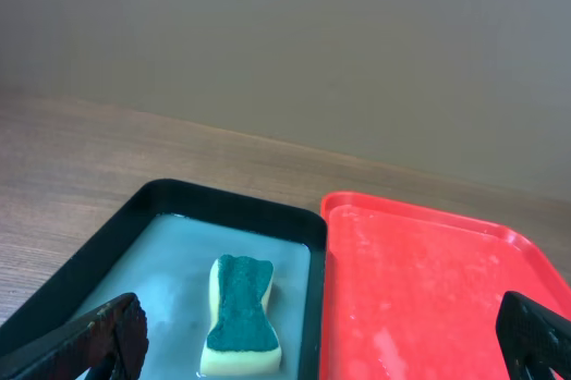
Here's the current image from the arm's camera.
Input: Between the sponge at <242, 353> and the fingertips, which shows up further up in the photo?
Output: The fingertips
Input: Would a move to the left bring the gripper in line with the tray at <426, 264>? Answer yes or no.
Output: No
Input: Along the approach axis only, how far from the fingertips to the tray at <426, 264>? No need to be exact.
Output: Approx. 253 mm
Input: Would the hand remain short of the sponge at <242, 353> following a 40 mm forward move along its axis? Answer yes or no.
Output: Yes
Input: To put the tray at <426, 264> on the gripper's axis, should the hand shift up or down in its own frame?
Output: Down
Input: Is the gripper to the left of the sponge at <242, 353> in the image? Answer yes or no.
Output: No
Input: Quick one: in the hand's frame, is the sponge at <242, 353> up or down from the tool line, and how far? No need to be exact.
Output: Down 132 mm
